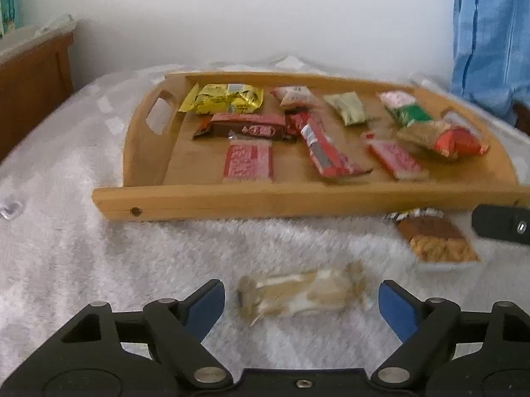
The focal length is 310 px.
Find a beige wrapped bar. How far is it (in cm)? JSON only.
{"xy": [301, 292], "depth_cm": 16.4}
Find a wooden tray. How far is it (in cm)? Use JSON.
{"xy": [305, 200], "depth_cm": 19.8}
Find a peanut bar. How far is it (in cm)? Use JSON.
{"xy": [436, 238], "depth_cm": 18.7}
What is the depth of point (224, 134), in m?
0.265
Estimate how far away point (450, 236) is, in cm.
19.2
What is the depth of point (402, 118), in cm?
31.8
